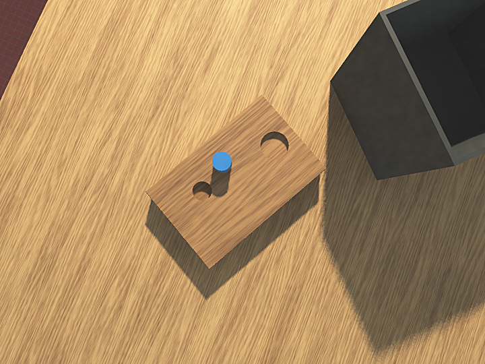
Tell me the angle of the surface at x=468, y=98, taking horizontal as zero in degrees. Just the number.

0

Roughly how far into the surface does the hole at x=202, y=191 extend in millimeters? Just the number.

8

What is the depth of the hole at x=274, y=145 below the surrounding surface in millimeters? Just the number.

5

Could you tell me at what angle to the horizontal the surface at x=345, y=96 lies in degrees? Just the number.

90

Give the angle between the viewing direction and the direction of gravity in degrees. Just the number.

4

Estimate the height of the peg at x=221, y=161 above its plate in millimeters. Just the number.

19

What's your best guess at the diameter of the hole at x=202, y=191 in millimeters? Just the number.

21

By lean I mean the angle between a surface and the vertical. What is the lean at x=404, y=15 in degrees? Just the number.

0

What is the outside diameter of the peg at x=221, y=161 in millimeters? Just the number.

20

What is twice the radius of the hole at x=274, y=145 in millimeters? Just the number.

31

